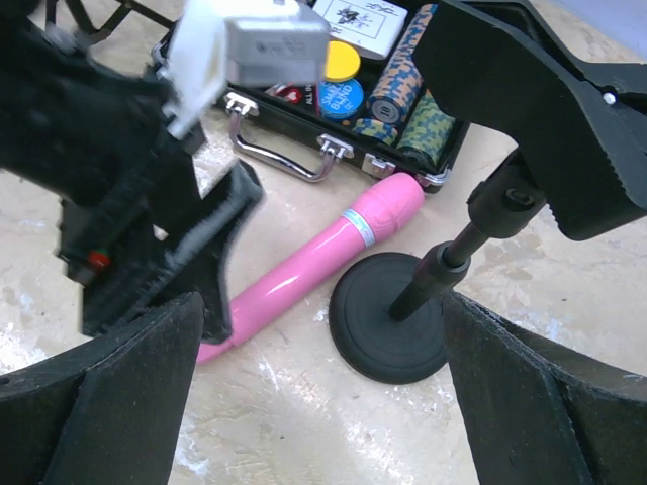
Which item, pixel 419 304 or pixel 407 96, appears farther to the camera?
pixel 407 96

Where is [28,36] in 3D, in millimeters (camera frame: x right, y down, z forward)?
(-104, -73, 155)

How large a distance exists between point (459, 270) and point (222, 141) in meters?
0.278

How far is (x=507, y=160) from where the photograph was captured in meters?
0.151

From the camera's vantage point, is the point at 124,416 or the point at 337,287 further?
the point at 337,287

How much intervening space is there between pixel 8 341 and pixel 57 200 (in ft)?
0.409

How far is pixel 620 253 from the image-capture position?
1.338 feet

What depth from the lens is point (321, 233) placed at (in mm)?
362

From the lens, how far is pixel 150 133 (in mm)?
180

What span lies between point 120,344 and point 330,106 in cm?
36.8

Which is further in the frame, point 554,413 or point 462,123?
point 462,123

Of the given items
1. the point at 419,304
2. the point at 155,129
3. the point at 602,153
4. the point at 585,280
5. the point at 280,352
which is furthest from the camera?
the point at 585,280

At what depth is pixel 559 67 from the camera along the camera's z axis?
114 mm

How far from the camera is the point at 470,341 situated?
119 mm

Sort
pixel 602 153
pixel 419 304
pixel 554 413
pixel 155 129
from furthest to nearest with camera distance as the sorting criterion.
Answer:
pixel 419 304
pixel 155 129
pixel 602 153
pixel 554 413

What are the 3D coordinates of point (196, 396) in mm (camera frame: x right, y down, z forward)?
(-98, 119, 336)

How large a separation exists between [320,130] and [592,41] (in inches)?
14.32

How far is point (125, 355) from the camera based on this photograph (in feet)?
0.300

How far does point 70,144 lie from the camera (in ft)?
0.557

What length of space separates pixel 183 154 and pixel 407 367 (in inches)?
9.63

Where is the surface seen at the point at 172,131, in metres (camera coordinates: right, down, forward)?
(-0.060, -0.044, 0.175)

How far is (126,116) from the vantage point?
0.180 metres

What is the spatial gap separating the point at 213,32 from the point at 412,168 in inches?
9.80
